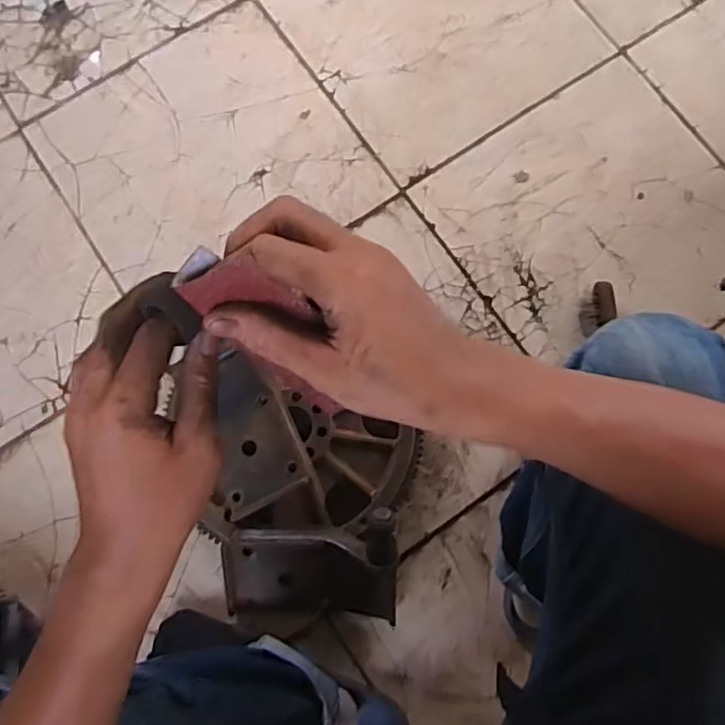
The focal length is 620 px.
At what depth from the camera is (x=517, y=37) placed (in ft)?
3.05

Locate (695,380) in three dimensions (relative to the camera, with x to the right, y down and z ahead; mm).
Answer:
(197, 10, 369)

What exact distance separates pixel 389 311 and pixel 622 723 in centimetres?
33.6

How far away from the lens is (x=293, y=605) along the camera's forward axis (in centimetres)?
75.9

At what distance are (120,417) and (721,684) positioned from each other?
39.5 centimetres

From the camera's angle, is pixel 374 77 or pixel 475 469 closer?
pixel 475 469

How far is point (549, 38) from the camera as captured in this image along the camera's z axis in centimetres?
93.3

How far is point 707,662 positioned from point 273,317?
345 mm

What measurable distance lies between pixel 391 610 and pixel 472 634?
11.3 cm

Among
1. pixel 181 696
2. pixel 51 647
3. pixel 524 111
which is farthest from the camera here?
pixel 524 111

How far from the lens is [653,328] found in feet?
1.30

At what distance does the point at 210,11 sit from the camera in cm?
96.5

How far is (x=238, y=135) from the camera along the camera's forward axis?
3.022ft

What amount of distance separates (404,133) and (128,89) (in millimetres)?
426

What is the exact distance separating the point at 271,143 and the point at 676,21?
648 mm

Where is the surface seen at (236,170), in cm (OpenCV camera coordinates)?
(-18.4, -28.1, 91.0)

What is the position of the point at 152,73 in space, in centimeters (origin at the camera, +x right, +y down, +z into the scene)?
(-31.9, -43.9, 94.5)

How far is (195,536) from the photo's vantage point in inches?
30.95

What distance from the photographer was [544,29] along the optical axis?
3.081 feet

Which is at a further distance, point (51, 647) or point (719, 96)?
point (719, 96)

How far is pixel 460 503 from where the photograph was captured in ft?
2.61

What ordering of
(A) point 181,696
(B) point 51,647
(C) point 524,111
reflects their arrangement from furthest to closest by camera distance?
(C) point 524,111
(A) point 181,696
(B) point 51,647
